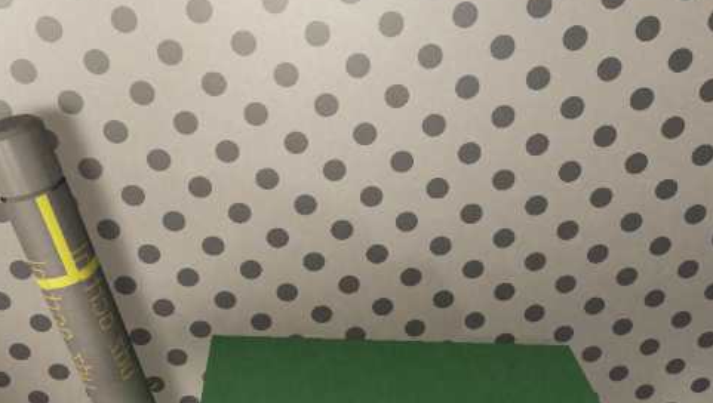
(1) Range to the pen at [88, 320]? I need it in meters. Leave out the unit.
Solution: 0.12
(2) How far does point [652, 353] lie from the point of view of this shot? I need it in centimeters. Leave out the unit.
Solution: 15
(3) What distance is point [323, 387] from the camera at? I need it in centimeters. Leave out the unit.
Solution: 13
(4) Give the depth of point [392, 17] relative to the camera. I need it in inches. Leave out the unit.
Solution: 5
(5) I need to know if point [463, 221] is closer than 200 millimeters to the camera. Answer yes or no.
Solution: yes
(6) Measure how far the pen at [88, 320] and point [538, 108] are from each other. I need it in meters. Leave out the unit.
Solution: 0.08
